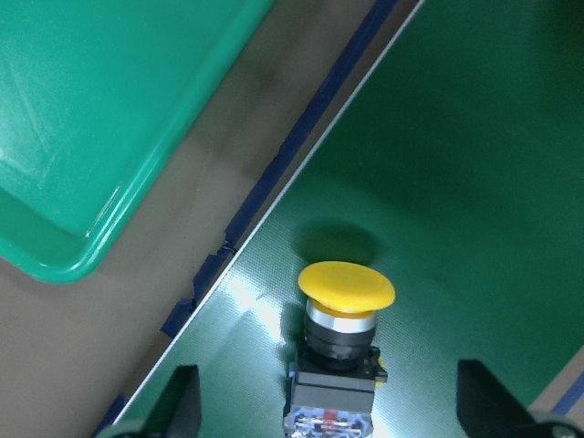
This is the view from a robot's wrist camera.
Input: Quick one: depth of the surface at <499, 45>? (Unit: m) Reply in plain English.
Output: From the lens, the surface at <499, 45> is about 0.175 m away.
Input: Find the distance between the surface at <434, 135> and the camera. (Unit: m) Reply in plain English.
Output: The camera is separated from the surface at <434, 135> by 0.181 m.
Input: Figure out whether the surface at <205, 162> or the surface at <299, 273> is nearer the camera. Reply in plain English.
Output: Of the surface at <299, 273> and the surface at <205, 162>, the one in front from the camera's view is the surface at <299, 273>.
Input: From this vantage point, how far off is the surface at <465, 121>? (Unit: m) Reply in plain English.
Output: Along the camera's viewing axis, the surface at <465, 121> is 0.180 m out.
Input: Can you estimate how far the surface at <561, 345> is from the surface at <465, 121>? (Unit: m) Reply in plain English.
Output: The surface at <465, 121> and the surface at <561, 345> are 0.111 m apart.
Input: Please verify whether the lens is less than 0.2 m from the surface at <64, 191>. Return a boolean.
Output: False
Input: depth of the surface at <561, 345>
(Unit: m) Reply in plain English.
Output: The range from the camera to the surface at <561, 345> is 0.192 m.
